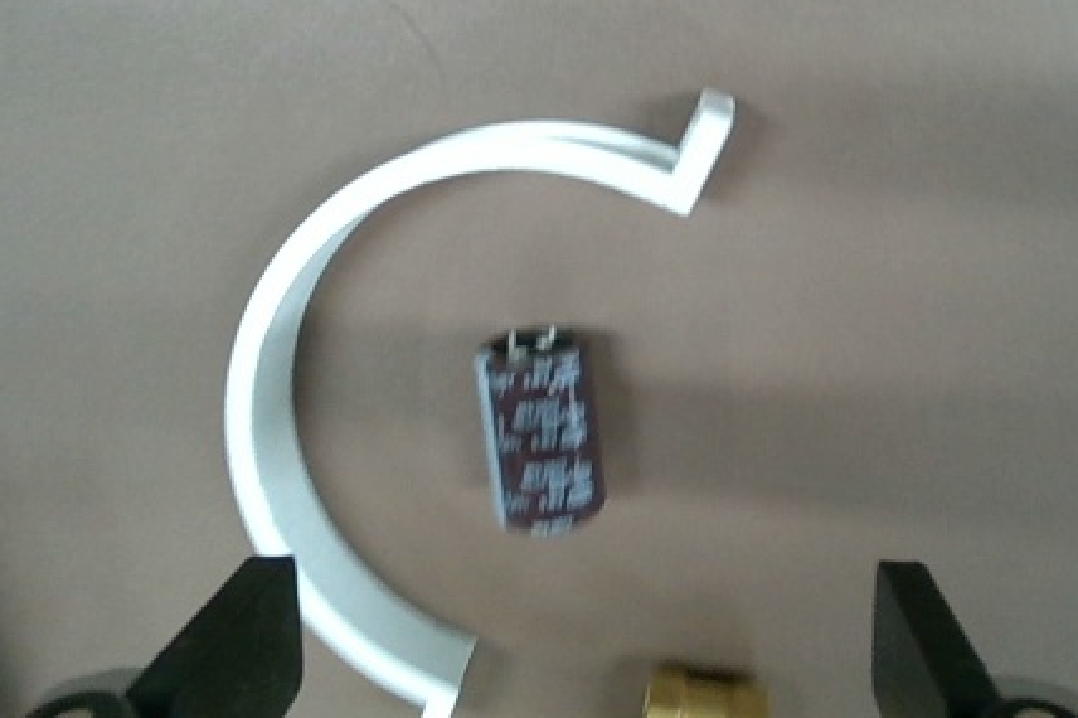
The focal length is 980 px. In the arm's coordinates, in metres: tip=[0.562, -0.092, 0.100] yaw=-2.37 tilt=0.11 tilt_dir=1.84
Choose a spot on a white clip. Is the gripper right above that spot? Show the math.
White clip: at (268, 424)
Going straight down, the gripper lands at: (631, 399)
Error right in the picture ≈ -0.096 m
Error up in the picture ≈ -0.003 m
Picture right, in the arm's axes = (cos(yaw), sin(yaw)) = (cos(-2.37), sin(-2.37)) = (-0.717, -0.697)
Picture up, in the arm's axes = (-sin(yaw), cos(yaw)) = (0.697, -0.717)
Move = error right × picture right + error up × picture up = -0.096 × (-0.717, -0.697) + (-0.003) × (0.697, -0.717) = (0.067, 0.069) m
Goal = tip + move = (0.562, -0.092) + (0.067, 0.069) = (0.629, -0.023) m
Length of the move = √(0.067² + 0.069²) = 0.096 m
Lined up (within 0.02 m)? 0.096 ≥ 0.02, so no
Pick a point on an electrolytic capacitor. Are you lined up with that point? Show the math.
Electrolytic capacitor: at (540, 432)
Going straight down, the gripper lands at: (631, 399)
Error right in the picture ≈ -0.021 m
Error up in the picture ≈ 0.000 m
Picture right, in the arm's axes = (cos(yaw), sin(yaw)) = (cos(-2.37), sin(-2.37)) = (-0.717, -0.697)
Picture up, in the arm's axes = (-sin(yaw), cos(yaw)) = (0.697, -0.717)
Move = error right × picture right + error up × picture up = -0.021 × (-0.717, -0.697) + 0.000 × (0.697, -0.717) = (0.015, 0.015) m
Goal = tip + move = (0.562, -0.092) + (0.015, 0.015) = (0.577, -0.077) m
Length of the move = √(0.015² + 0.015²) = 0.021 m
Lined up (within 0.02 m)? 0.021 ≥ 0.02, so no
